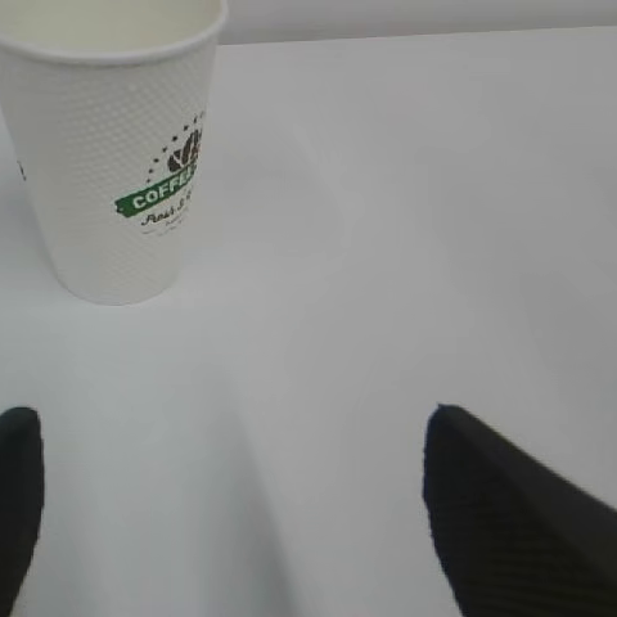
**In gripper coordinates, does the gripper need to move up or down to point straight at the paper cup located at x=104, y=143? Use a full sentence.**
In gripper coordinates, the vertical direction toward the paper cup located at x=104, y=143 is up.

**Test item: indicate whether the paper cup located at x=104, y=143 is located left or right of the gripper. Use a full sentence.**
Compared with the jaws, the paper cup located at x=104, y=143 is off to the left.

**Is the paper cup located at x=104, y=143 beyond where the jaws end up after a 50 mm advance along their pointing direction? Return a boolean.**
True

